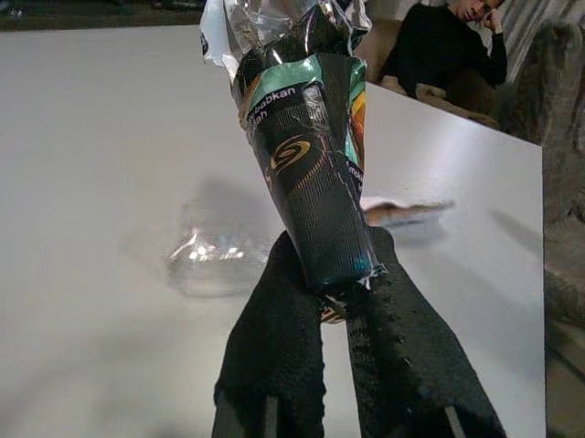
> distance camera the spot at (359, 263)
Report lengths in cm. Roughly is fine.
7 centimetres from the camera.
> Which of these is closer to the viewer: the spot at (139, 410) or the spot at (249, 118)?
The spot at (249, 118), by the look of it.
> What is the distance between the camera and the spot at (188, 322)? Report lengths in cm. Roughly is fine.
Close to 20 centimetres.
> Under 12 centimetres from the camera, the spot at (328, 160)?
yes
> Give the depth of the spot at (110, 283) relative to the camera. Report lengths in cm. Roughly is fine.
The spot at (110, 283) sits about 21 centimetres away.
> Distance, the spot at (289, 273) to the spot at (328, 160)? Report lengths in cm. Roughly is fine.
approx 3 centimetres
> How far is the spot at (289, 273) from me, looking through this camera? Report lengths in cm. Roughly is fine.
I'd estimate 7 centimetres.
